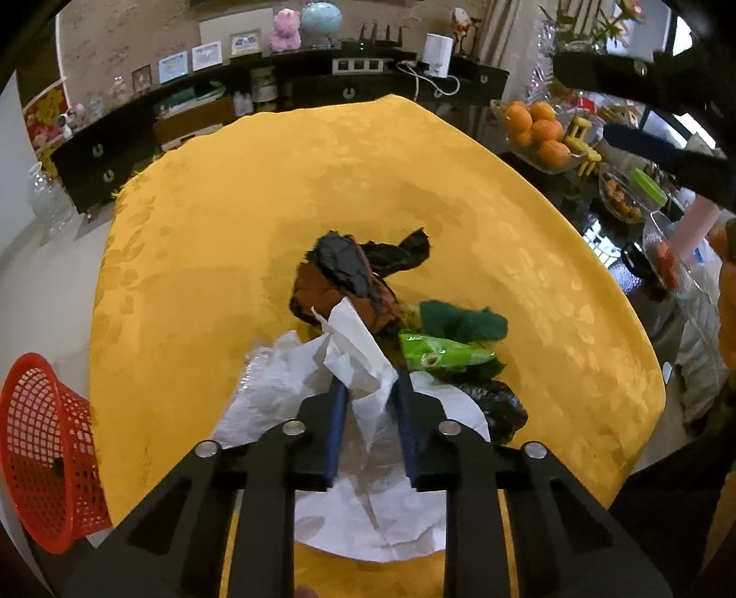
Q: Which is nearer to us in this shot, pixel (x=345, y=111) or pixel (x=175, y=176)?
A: Pixel (x=175, y=176).
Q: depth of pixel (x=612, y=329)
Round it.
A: About 20 cm.
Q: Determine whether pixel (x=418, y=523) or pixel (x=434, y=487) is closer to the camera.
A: Pixel (x=434, y=487).
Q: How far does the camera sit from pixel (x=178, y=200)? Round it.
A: About 25 cm.
